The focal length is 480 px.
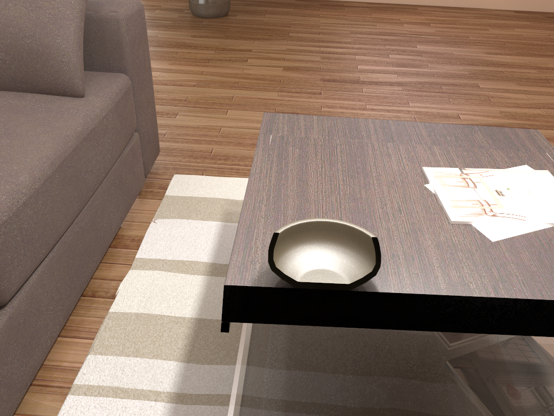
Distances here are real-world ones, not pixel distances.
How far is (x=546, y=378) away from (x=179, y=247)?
4.12 feet

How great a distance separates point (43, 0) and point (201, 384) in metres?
1.26

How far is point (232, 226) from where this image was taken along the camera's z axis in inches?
76.3

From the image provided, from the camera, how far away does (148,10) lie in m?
5.02

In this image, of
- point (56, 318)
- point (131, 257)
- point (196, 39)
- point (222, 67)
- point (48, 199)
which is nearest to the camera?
point (48, 199)

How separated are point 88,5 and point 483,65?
3.18m

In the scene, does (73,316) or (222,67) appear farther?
(222,67)

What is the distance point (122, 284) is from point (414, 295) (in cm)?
107

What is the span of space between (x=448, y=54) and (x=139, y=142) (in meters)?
3.12

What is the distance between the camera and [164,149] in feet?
8.14

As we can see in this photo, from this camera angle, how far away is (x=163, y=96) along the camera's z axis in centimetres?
308

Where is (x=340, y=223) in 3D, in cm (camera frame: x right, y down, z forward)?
(12, 3, 90)

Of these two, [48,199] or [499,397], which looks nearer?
[499,397]

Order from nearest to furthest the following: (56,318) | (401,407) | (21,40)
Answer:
(401,407) → (56,318) → (21,40)

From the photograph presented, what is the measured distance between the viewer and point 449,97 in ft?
10.7

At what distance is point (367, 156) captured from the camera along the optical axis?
1.30 metres

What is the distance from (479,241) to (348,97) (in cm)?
233

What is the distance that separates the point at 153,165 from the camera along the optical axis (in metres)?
2.34

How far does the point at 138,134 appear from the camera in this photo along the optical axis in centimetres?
196

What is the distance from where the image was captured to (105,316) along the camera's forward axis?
1531 millimetres

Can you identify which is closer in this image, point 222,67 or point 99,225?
point 99,225

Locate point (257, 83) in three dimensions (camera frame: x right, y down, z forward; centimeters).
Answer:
(-13, -86, 333)

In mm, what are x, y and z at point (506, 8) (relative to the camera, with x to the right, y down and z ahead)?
(2743, -2386, 5743)
